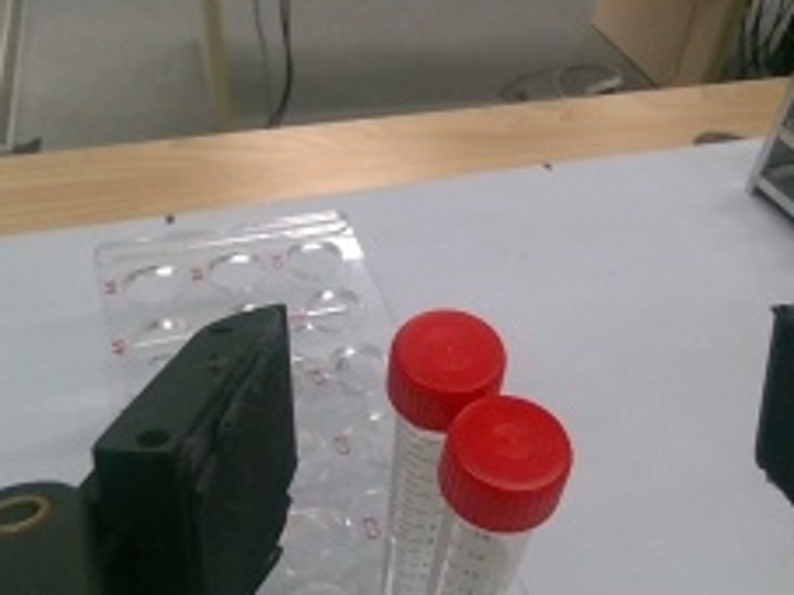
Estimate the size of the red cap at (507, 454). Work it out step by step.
True span ~ 2.3 cm
Opposite edges: (483, 529), (526, 400)
Apparent span = sqrt((526 - 483)**2 + (529 - 400)**2) = 136 px
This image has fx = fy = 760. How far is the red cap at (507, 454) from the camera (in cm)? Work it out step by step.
Distance from the camera = focal length * true span / apparent span = 760 * 2.3 / 136 = 12.9 cm
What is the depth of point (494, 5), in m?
2.336
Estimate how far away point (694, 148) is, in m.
0.449
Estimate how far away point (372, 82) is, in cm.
190.5
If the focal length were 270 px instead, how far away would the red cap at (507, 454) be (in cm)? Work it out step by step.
Distance from the camera = focal length * true span / apparent span = 270 * 2.3 / 136 = 4.6 cm
